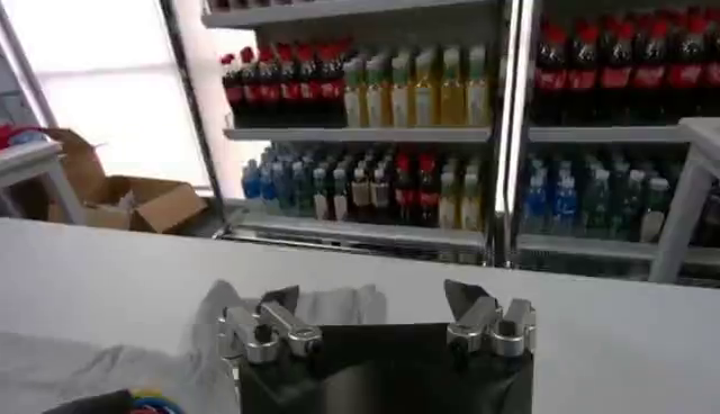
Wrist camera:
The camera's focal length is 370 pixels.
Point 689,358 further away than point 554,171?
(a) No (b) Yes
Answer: a
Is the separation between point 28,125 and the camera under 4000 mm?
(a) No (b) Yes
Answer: b
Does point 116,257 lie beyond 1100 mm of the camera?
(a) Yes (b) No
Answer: b
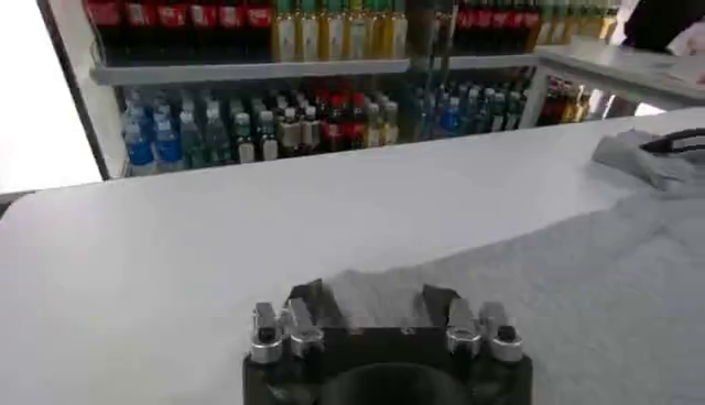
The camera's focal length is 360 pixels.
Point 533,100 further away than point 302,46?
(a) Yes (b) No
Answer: a
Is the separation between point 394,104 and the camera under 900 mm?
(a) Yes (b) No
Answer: b
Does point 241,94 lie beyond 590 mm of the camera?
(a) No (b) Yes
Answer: b
